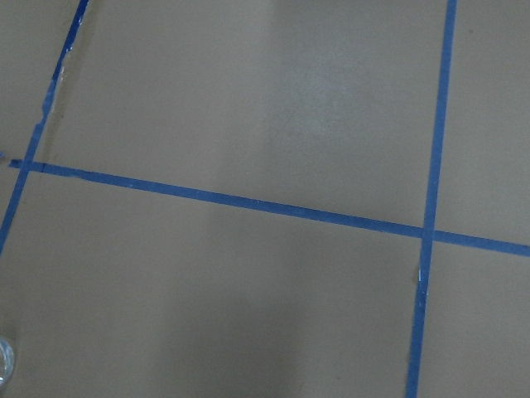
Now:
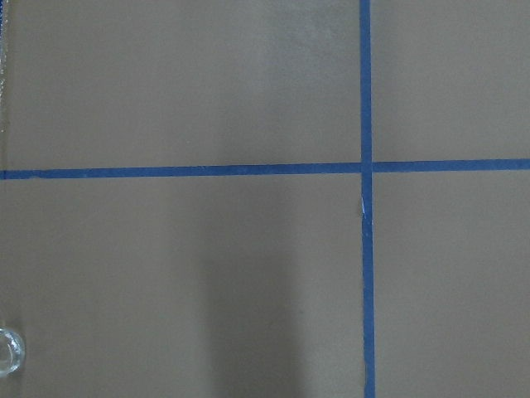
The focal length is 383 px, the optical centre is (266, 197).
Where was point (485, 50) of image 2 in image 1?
out of view
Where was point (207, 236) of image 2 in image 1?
[248, 274]
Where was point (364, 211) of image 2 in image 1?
[420, 279]
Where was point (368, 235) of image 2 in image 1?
[421, 305]
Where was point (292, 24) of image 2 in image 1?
[371, 82]
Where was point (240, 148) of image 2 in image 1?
[300, 189]
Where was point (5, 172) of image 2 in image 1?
[44, 164]
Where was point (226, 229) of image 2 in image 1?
[270, 270]
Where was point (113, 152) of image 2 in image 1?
[166, 167]
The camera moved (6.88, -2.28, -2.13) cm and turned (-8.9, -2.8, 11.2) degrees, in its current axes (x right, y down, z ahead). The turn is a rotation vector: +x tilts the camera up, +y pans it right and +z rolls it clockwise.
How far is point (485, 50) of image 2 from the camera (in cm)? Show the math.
Same point in image 1: out of view, so can't triangulate
Estimated depth ≈ 36.0 cm
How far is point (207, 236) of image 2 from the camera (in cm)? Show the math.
Same point in image 1: (248, 274)
Lens distortion: small
Without the rotation = (248, 274) rotated by (8.9, 2.8, -11.2) degrees = (276, 214)
Disparity in x = 276 − 207 = 69 px
Pixels from centre = 276 − 266 = 10 px
Depth = (focal length × move right − pixels from centre × move ahead) ÷ disparity = (383 × 6.88 − 10 × (-2.13)) ÷ 69 = (2635.04 − (-21.3)) ÷ 69 = 2656.34 ÷ 69 = 38.5 cm
